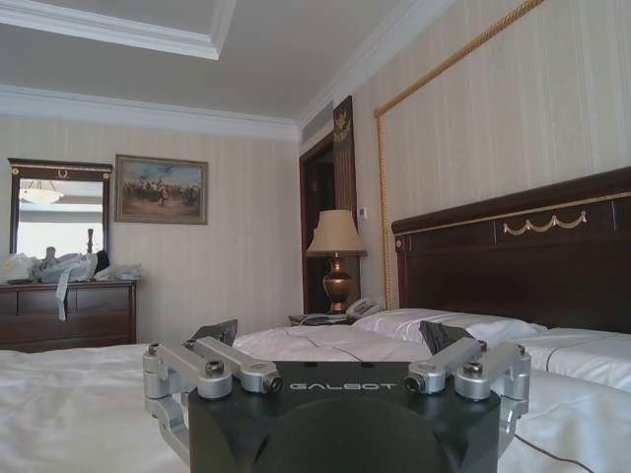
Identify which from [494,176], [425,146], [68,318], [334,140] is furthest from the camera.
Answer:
[334,140]

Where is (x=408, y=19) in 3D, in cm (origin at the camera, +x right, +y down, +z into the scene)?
(60.0, -136.1, 235.1)

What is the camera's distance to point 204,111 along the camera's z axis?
12.412 ft

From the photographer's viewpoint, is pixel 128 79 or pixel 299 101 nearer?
pixel 128 79

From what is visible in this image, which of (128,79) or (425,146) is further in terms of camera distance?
(128,79)

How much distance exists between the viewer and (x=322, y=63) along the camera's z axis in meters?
3.028

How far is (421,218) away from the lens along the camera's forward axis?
84.47 inches

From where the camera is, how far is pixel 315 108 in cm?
368.1

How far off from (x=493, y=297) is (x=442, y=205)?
1.939ft

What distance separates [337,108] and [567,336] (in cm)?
254.5

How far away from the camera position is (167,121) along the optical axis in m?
3.664

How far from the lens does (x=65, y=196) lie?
3.245m

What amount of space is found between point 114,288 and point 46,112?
1.694 metres

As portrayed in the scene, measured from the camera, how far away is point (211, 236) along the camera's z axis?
372.8 cm

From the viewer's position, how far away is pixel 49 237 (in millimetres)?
3171

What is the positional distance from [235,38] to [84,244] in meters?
2.105

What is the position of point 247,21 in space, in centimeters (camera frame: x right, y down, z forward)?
(-40.5, -141.0, 246.1)

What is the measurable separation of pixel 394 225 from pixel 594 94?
1.206 meters

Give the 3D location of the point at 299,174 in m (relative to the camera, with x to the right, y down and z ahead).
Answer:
(-0.126, -0.697, 4.134)

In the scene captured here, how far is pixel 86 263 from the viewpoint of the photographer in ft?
9.606

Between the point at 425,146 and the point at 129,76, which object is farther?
the point at 129,76

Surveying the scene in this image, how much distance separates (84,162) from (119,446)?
3.331 metres

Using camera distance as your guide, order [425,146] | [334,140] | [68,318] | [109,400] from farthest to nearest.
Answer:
[334,140], [68,318], [425,146], [109,400]
